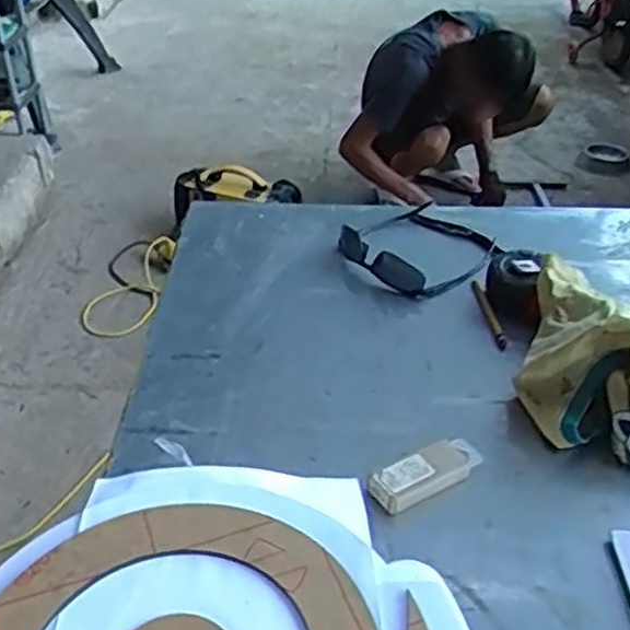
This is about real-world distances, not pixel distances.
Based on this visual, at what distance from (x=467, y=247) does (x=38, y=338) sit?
1.435m

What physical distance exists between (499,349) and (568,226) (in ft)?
0.873

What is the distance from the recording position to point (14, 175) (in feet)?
7.727

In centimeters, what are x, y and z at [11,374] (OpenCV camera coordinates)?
(-73.5, 14.4, 191.8)

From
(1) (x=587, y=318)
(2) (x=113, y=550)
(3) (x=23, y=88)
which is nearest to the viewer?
(2) (x=113, y=550)

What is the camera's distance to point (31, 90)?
102.24 inches

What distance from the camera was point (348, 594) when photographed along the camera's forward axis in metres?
0.475

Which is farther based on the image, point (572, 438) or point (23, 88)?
point (23, 88)

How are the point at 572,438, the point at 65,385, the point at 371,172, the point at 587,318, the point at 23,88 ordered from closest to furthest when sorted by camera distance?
the point at 572,438, the point at 587,318, the point at 65,385, the point at 371,172, the point at 23,88

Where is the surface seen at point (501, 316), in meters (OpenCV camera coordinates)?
(0.197, 0.002, 0.831)

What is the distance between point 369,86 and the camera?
2567 millimetres

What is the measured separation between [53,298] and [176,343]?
1.562 metres

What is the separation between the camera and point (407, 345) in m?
0.783

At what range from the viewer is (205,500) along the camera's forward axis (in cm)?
53.7

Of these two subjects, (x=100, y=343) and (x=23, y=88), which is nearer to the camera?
(x=100, y=343)

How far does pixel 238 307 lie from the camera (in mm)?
828

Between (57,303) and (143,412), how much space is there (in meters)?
1.590

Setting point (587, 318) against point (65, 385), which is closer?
point (587, 318)

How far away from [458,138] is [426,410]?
196.4 cm

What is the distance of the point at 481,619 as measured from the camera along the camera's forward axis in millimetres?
536

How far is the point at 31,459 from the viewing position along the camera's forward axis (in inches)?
66.67

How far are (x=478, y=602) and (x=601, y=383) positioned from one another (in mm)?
247

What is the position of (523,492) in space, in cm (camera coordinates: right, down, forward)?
(17.0, 14.5, 63.8)
